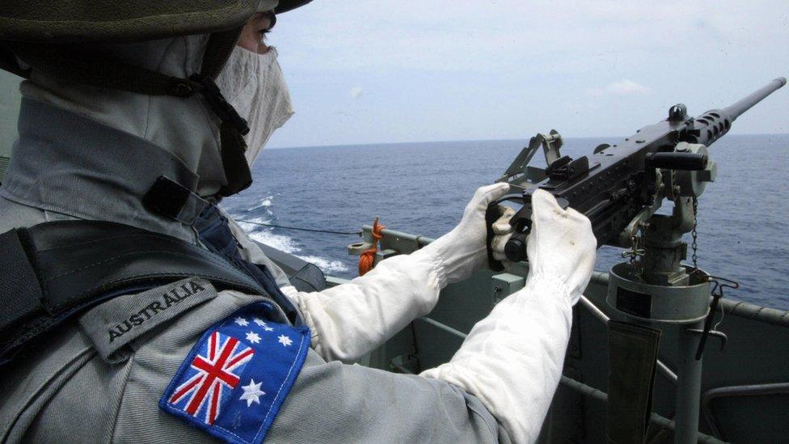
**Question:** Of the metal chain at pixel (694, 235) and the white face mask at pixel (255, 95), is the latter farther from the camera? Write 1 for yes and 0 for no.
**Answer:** 0

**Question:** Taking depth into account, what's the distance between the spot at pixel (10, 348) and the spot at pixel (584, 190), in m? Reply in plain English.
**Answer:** That's roughly 0.878 m.

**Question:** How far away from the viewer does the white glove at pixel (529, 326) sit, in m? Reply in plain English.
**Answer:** Depth: 0.842 m.

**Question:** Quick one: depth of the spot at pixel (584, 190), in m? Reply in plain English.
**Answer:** 1.172 m, roughly.

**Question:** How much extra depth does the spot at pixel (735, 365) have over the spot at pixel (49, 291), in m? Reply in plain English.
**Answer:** Approximately 0.891 m.

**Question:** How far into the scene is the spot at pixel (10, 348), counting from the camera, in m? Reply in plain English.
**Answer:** That's 0.584 m.

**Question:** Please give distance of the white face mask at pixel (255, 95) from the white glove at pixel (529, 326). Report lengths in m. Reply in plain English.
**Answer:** Close to 0.441 m.

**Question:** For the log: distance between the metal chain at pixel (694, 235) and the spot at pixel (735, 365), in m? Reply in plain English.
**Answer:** Looks like 0.351 m.

